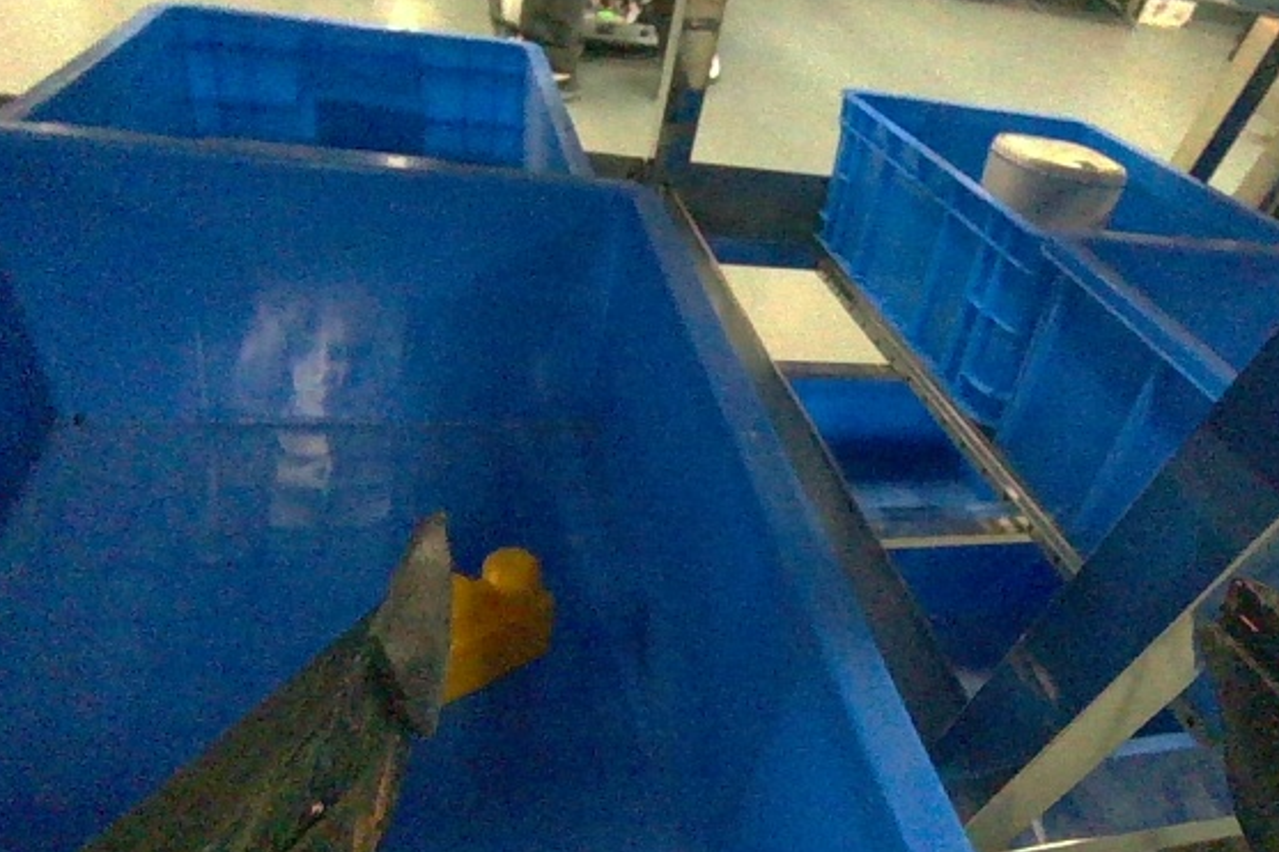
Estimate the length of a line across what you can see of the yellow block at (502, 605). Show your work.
Actual size ≈ 6.3 cm
Edges: (497, 678), (507, 547)
Apparent size = sqrt((507 - 497)^2 + (678 - 547)^2) = 131 px
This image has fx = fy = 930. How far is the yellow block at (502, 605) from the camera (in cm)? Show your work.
Distance = focal length * actual size / apparent size = 930 * 6.3 / 131 = 44.7 cm
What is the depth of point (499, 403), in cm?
59.3
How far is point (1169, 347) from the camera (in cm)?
52.0
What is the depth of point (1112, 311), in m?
0.561
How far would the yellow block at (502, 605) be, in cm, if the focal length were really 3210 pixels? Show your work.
Distance = focal length * actual size / apparent size = 3210 * 6.3 / 131 = 154.4 cm
